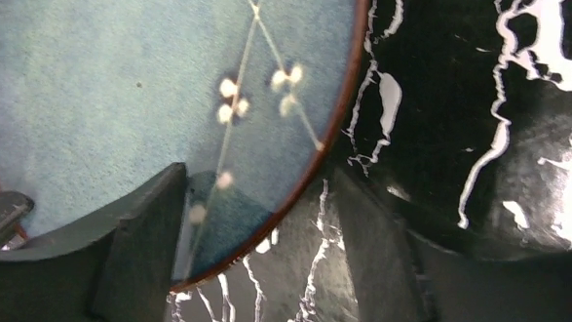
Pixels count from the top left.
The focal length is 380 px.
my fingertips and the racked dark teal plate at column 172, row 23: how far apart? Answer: around 7.3 centimeters
